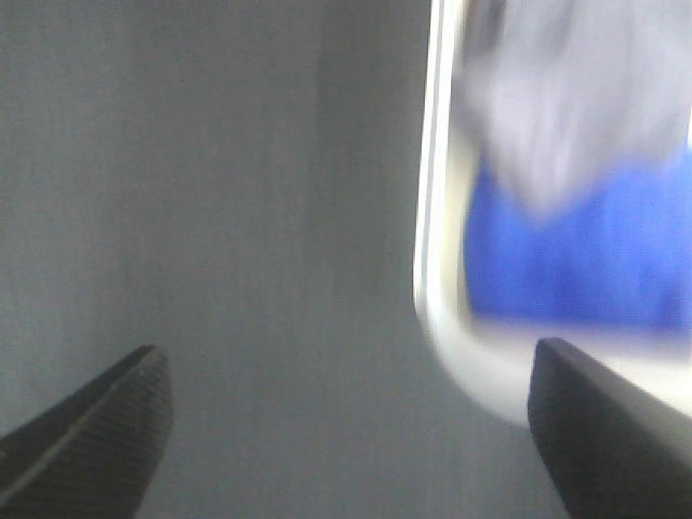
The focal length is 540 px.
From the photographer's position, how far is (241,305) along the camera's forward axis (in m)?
0.416

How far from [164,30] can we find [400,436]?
370 millimetres

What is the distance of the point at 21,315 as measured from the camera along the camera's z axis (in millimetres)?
416

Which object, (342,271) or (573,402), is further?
(342,271)

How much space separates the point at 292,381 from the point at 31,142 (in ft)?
0.907

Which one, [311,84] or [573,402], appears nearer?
[573,402]

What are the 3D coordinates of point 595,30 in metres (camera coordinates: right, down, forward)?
(0.172, -0.145, 0.378)

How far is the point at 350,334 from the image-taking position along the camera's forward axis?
41.3 centimetres

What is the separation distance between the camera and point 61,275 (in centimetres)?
41.9

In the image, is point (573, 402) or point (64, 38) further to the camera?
point (64, 38)

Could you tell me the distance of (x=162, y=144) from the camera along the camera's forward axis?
1.414 ft

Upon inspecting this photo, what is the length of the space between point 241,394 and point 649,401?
355mm

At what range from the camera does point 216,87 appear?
1.433ft

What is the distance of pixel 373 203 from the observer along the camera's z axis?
16.69 inches

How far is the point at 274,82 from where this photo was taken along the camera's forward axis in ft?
1.433

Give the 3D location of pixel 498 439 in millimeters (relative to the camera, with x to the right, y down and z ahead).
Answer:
(114, 148, 406)

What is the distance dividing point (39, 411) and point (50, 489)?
39.6 centimetres
